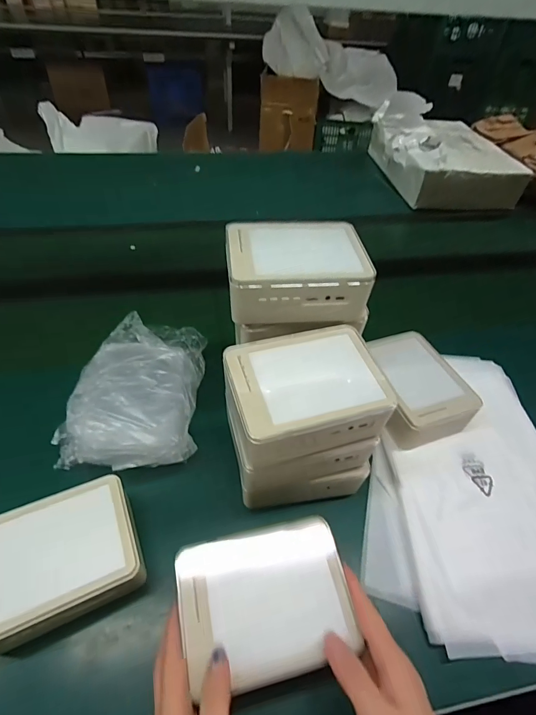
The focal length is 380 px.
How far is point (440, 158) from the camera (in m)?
0.98
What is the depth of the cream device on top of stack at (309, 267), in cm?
40.0
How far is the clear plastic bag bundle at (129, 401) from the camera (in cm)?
48.7
